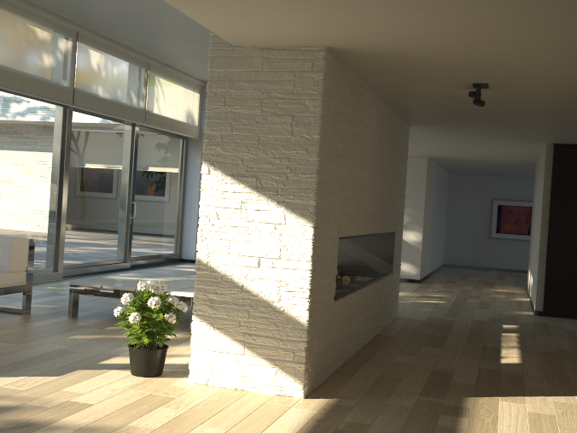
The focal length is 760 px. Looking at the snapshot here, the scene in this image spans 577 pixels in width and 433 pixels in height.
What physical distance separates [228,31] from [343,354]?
239cm

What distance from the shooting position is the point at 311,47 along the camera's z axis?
4.19m

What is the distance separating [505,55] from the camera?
4140mm

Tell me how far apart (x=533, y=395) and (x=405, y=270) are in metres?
7.09

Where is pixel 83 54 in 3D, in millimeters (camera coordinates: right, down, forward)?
(-2486, -1964, 9121)

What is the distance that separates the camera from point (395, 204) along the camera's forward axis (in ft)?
23.4

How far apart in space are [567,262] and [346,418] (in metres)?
5.50

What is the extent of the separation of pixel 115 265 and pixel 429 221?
5.23 meters

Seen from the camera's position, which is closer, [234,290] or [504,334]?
[234,290]

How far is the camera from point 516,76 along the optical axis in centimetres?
471

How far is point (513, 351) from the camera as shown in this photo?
6.17m

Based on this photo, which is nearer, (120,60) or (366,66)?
(366,66)

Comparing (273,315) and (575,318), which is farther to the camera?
(575,318)

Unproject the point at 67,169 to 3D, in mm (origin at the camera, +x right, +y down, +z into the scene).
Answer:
(-2640, -562, 9019)

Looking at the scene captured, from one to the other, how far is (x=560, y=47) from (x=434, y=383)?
2189 millimetres

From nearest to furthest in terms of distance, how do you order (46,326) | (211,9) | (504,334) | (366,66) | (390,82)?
1. (211,9)
2. (366,66)
3. (390,82)
4. (46,326)
5. (504,334)

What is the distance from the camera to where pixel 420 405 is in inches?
167

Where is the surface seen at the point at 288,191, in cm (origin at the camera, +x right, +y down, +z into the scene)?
(0, -14, 422)

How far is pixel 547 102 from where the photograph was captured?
18.5ft

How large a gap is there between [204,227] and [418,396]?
62.6 inches

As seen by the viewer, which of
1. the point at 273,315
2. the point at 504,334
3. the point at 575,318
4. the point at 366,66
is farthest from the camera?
the point at 575,318

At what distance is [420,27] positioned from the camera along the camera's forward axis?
11.9 feet

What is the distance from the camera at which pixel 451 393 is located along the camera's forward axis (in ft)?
15.0
